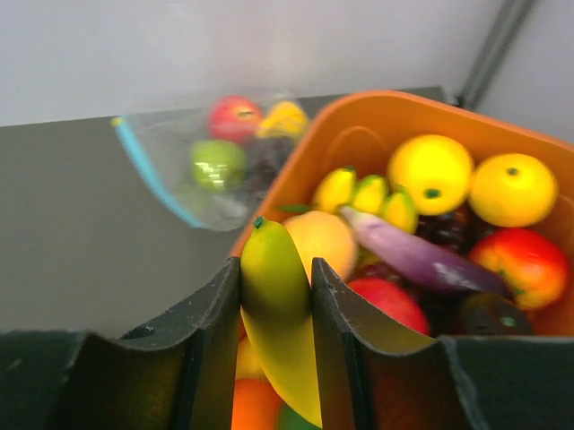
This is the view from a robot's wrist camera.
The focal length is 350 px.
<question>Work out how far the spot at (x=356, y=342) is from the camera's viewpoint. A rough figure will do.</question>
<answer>7 centimeters</answer>
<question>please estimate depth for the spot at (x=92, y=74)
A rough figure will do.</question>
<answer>53 centimeters</answer>
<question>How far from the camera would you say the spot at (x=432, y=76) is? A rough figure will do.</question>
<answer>55 centimeters</answer>
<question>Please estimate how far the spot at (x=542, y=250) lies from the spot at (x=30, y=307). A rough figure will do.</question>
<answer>58 centimeters</answer>
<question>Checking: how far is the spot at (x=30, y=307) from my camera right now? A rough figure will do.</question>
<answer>45 centimeters</answer>
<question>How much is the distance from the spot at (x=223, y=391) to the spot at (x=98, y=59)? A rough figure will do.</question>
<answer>56 centimeters</answer>
